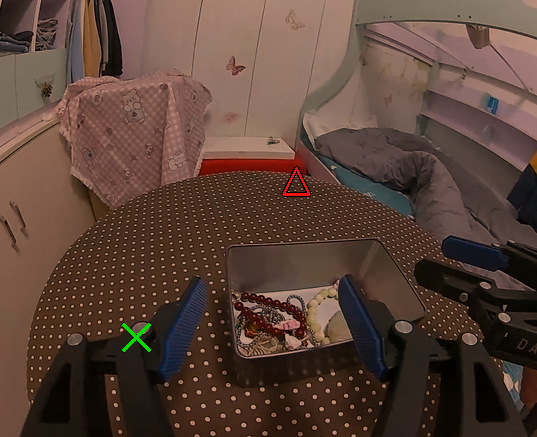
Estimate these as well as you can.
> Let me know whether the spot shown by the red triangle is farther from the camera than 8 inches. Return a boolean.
true
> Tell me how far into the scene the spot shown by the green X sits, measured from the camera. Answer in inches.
2.6 inches
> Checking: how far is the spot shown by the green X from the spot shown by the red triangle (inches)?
15.4 inches
